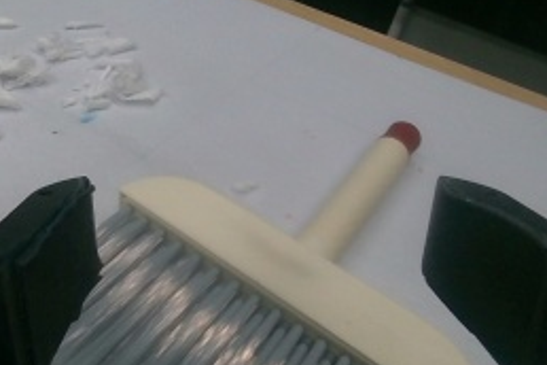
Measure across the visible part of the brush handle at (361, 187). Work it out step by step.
Actual span ≈ 2.1 cm
Edges: (348, 177), (378, 201)
Span in pixels = sqrt((378 - 348)^2 + (201 - 177)^2) = 38 px
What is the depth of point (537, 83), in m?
1.47
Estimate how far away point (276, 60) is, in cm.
37.3
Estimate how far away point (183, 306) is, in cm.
17.0
